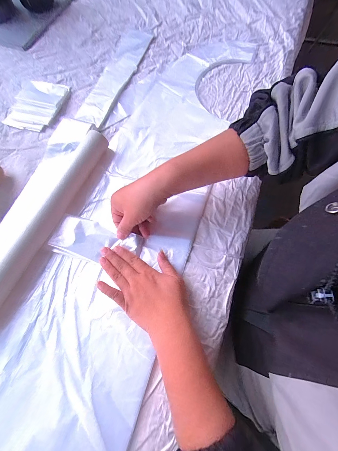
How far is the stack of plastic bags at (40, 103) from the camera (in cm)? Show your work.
Opposite edges: (47, 82), (23, 129)
Actual size: about 11.1 cm
Size in pixels = sqrt((47 - 23)^2 + (129 - 82)^2) = 53 px
Focal length: about 200 px
Distance from the camera = focal length * actual size / size in pixels = 200 * 11.1 / 53 = 41.9 cm
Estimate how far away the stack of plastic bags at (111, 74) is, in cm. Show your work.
Opposite edges: (142, 31), (88, 123)
Actual size: about 23.9 cm
Size in pixels = sqrt((142 - 88)^2 + (123 - 31)^2) = 107 px
Distance from the camera = focal length * actual size / size in pixels = 200 * 23.9 / 107 = 44.7 cm
